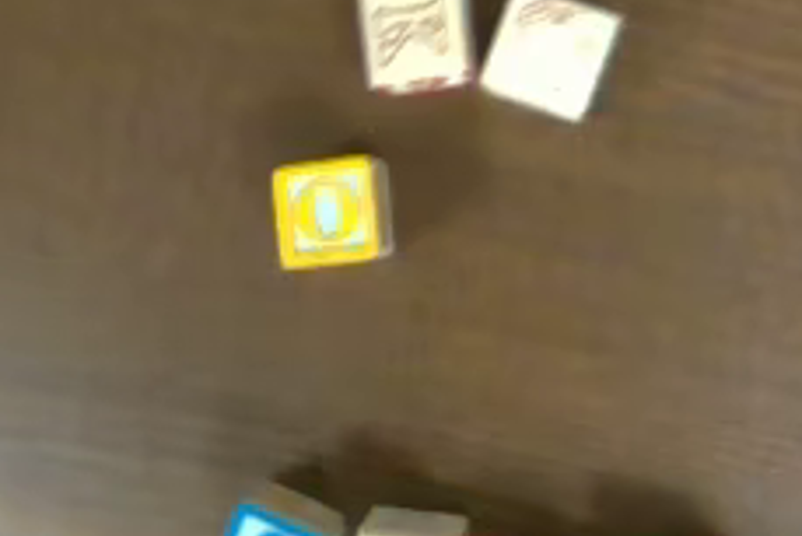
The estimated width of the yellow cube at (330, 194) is 1.3 inches.
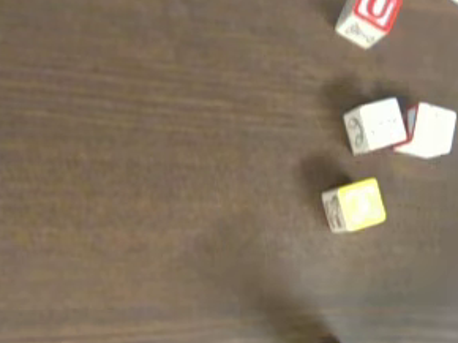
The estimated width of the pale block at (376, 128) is 1.5 inches.
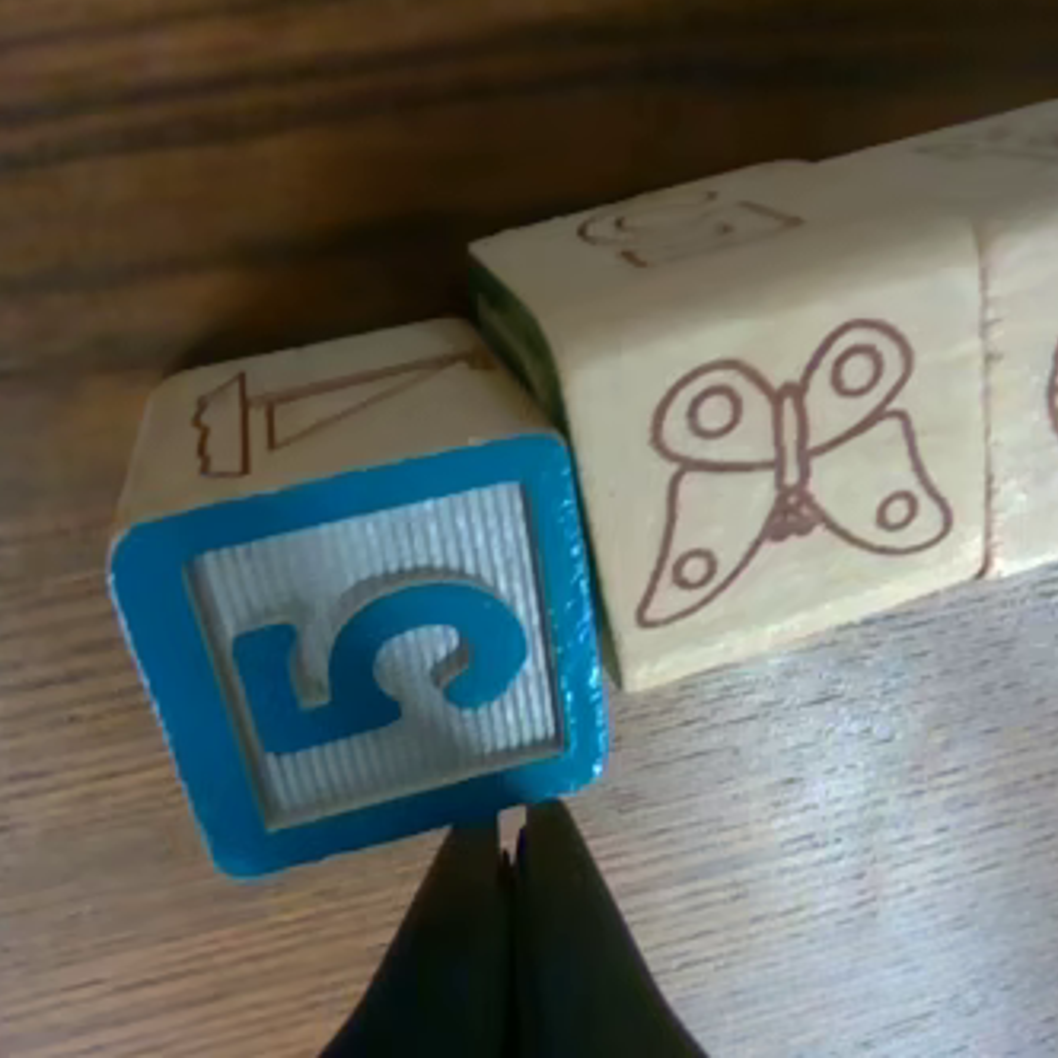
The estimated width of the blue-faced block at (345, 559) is 1.2 inches.
